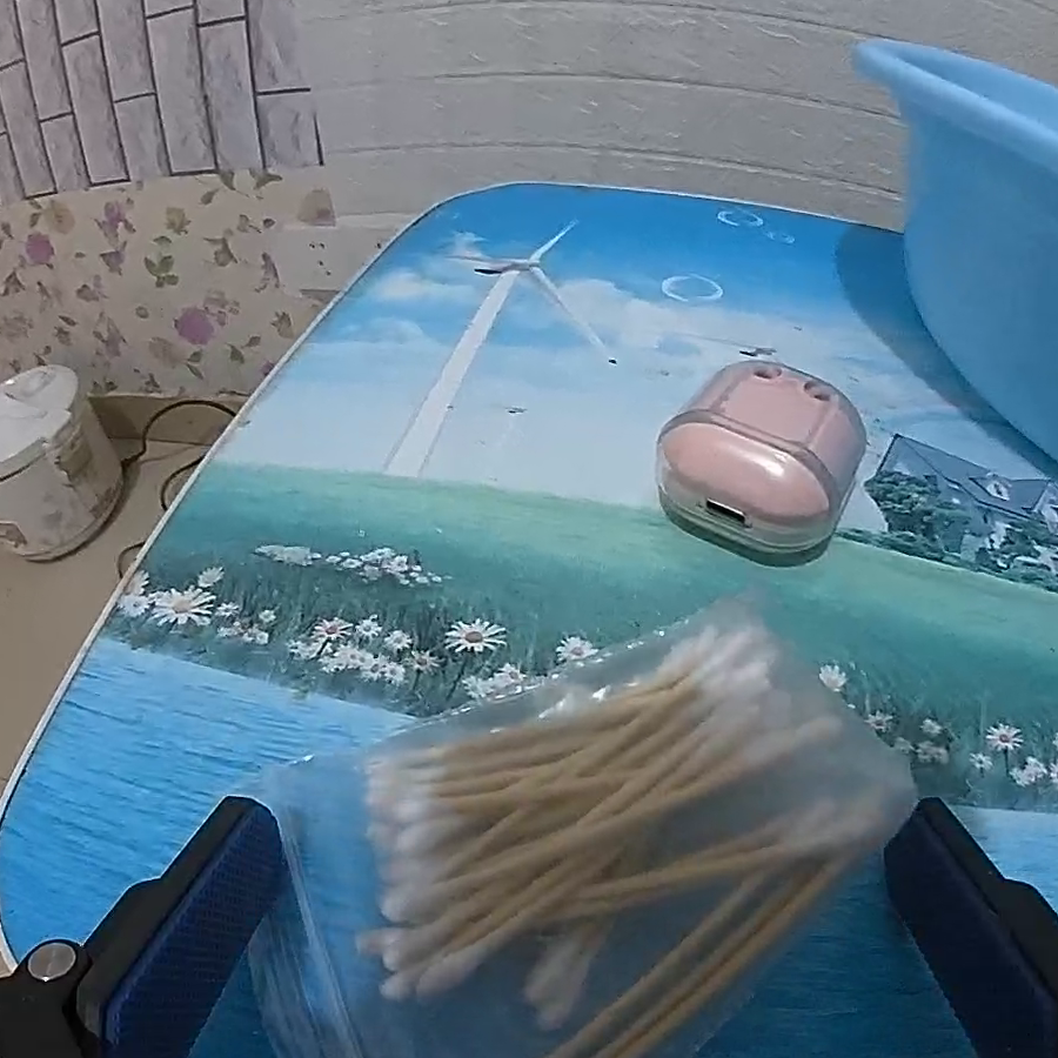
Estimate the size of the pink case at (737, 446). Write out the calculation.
Actual size ≈ 4.0 cm
Endpoints: (670, 420), (848, 489)
Apparent size = √((848 − 670)² + (489 − 420)²) = 191 px
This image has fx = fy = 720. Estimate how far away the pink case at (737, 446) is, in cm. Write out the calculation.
Distance = focal length × actual size / apparent size = 720 × 4.0 / 191 = 15.1 cm
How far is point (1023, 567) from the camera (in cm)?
15.6
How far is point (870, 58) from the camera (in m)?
0.15
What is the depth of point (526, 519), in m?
0.16
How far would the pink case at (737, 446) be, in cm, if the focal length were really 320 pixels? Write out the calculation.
Distance = focal length × actual size / apparent size = 320 × 4.0 / 191 = 6.7 cm
